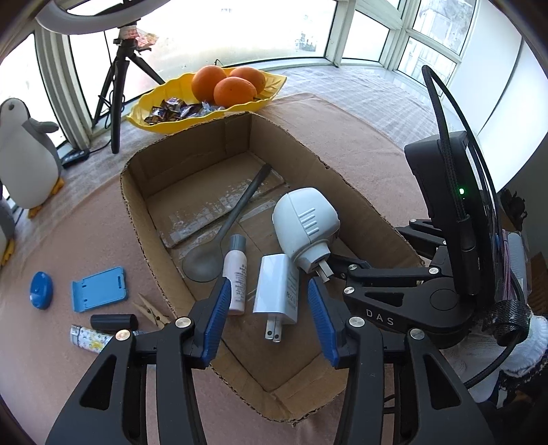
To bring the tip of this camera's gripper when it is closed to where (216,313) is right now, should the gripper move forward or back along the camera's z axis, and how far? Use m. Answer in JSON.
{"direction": "back", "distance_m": 0.047}

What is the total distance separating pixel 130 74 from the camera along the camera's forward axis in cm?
28.1

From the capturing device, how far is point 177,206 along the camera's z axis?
0.21 metres

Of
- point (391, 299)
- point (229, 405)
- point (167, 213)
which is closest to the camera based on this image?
point (391, 299)

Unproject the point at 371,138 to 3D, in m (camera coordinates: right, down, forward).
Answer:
(0.195, -0.170, 0.343)

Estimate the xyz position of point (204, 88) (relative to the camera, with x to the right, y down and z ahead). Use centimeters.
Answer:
(-11.8, -25.2, 30.9)

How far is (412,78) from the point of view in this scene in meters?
0.92

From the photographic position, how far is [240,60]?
0.45 m

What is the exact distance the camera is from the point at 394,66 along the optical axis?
36.88 inches

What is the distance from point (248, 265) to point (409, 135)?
49.2cm

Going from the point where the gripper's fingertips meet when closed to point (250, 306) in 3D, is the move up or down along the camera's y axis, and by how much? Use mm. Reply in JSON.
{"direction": "down", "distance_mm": 32}

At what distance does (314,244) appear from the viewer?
16.0 centimetres

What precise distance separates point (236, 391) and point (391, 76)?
1.37 metres

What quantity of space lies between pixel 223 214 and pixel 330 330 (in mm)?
168

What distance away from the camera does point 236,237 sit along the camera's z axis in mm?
191

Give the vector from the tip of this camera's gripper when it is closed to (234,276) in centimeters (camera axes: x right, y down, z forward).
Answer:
(-2.8, 0.5, 3.6)

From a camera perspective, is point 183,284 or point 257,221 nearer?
point 183,284

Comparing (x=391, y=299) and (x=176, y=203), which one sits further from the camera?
(x=176, y=203)

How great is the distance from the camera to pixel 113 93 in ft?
0.70

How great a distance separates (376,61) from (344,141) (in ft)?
4.10

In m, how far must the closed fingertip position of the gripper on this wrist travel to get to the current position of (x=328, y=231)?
0.06

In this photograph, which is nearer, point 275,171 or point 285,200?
point 285,200

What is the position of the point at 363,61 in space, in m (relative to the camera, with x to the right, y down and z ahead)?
(0.519, -0.917, 0.806)

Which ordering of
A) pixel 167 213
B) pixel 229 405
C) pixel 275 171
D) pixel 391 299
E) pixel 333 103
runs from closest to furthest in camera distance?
pixel 391 299 < pixel 229 405 < pixel 167 213 < pixel 275 171 < pixel 333 103

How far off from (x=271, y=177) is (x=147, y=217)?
14.9cm

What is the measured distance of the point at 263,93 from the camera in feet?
1.17

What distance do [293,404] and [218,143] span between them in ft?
0.88
